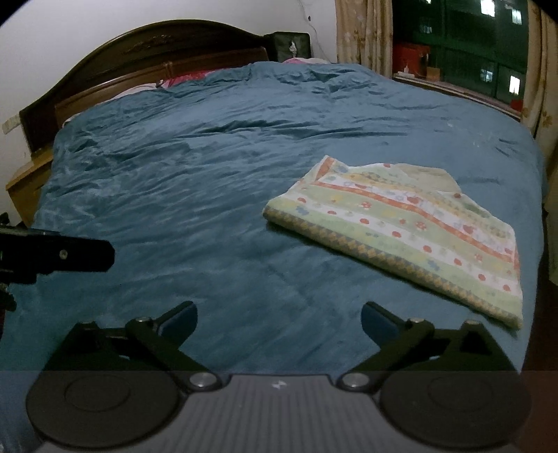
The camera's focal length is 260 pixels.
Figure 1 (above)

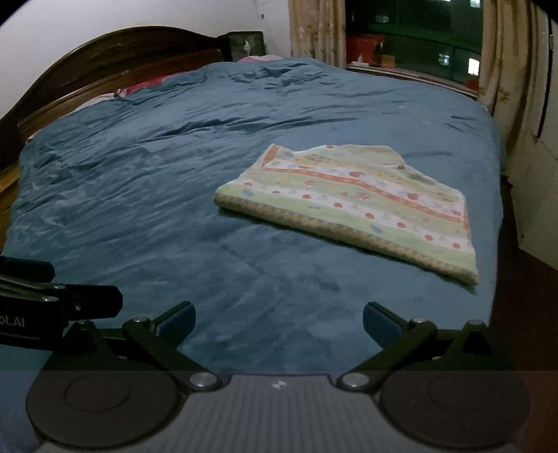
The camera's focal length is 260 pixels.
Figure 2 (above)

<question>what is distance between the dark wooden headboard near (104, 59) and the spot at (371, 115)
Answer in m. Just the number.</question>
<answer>1.914</answer>
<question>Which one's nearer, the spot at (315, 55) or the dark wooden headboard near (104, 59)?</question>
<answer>dark wooden headboard near (104, 59)</answer>
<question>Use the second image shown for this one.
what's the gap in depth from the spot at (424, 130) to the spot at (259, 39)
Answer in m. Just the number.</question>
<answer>1.496</answer>
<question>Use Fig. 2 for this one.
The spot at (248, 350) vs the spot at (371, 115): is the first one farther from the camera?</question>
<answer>no</answer>
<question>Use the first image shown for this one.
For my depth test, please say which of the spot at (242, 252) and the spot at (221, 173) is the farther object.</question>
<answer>spot at (221, 173)</answer>
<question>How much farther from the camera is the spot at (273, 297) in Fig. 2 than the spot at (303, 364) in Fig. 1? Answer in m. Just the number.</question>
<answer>0.040</answer>
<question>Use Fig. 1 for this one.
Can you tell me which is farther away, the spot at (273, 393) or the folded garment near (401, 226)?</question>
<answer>folded garment near (401, 226)</answer>
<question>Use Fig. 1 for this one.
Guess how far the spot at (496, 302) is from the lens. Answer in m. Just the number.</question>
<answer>0.182</answer>
